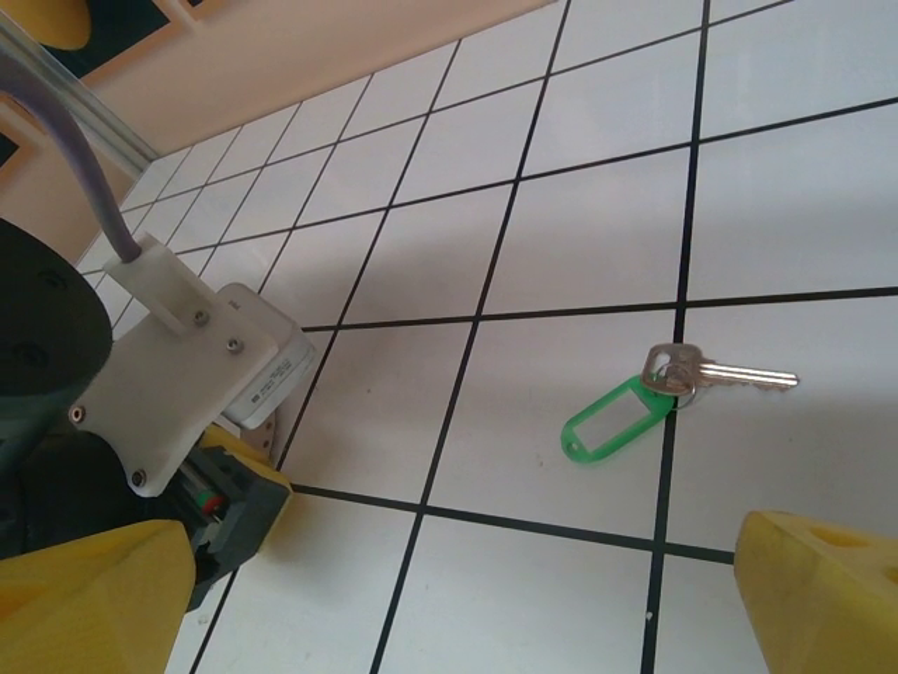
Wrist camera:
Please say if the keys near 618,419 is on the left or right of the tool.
right

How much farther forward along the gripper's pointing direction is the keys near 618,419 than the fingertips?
approximately 11.5 centimeters

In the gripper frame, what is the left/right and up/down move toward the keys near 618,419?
right 6.5 centimeters, down 5.2 centimeters

